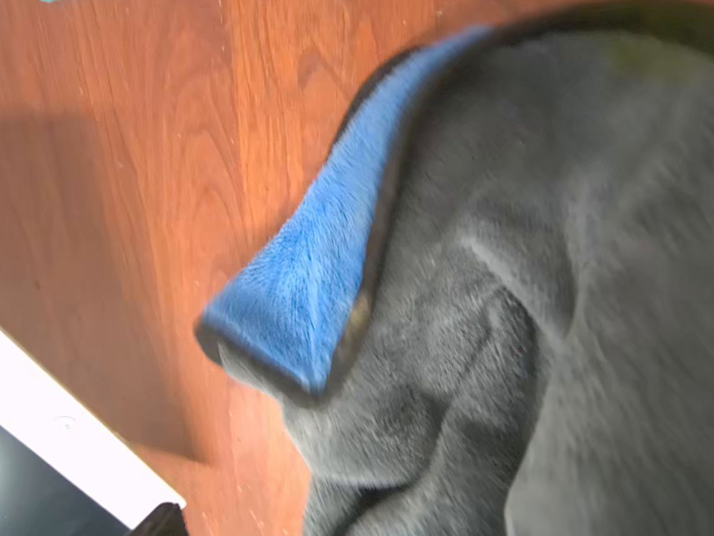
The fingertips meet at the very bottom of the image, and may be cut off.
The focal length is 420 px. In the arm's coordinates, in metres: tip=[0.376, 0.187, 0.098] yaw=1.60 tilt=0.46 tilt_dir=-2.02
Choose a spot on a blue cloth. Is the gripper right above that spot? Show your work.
Blue cloth: at (283, 309)
Going straight down, the gripper lands at: (439, 399)
Error right in the image ≈ -0.057 m
Error up in the image ≈ 0.028 m
Image right, in the arm's axes = (cos(yaw), sin(yaw)) = (cos(1.60), sin(1.60)) = (-0.029, 1.000)
Image up, in the arm's axes = (-sin(yaw), cos(yaw)) = (-1.000, -0.029)
Move = error right × image right + error up × image up = -0.057 × (-0.029, 1.000) + 0.028 × (-1.000, -0.029) = (-0.026, -0.058) m
New position = tip + move = (0.376, 0.187) + (-0.026, -0.058) = (0.350, 0.129) m
Distance to move = √((-0.026)² + (-0.058)²) = 0.064 m
Lined up (within 0.02 m)? 0.064 ≥ 0.02, so no
